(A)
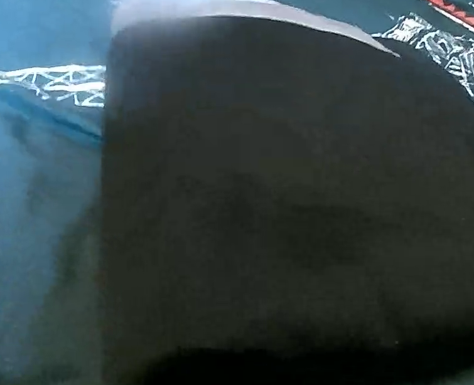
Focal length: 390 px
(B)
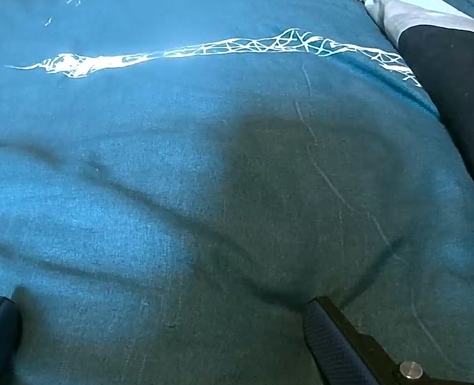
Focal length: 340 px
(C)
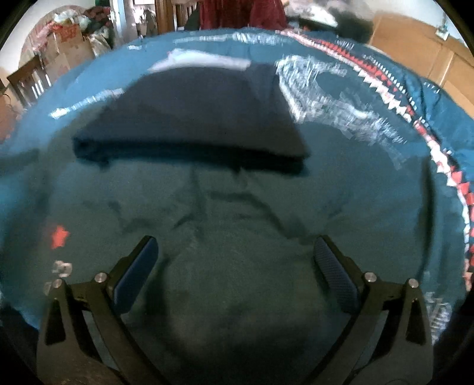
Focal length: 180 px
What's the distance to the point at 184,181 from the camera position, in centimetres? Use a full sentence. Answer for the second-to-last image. Measured from the camera, the point at 184,181 is 13.3 cm away.
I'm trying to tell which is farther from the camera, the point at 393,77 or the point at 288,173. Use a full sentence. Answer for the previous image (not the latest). Comparing the point at 288,173 and the point at 393,77, the more distant object is the point at 393,77.
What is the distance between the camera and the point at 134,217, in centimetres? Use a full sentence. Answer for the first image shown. The depth of the point at 134,217 is 10.2 cm.
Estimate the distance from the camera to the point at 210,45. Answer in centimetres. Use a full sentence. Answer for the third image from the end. Measured from the camera, the point at 210,45 is 18.7 cm away.
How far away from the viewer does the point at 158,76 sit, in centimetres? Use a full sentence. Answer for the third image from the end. The distance between the lens and the point at 158,76 is 15.9 cm.
